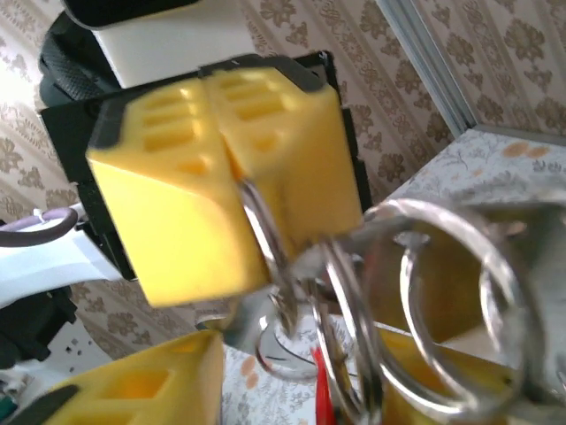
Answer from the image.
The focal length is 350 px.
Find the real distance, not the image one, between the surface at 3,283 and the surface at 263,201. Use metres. ~0.332 m
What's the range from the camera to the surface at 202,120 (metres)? ~0.068 m
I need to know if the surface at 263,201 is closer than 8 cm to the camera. yes
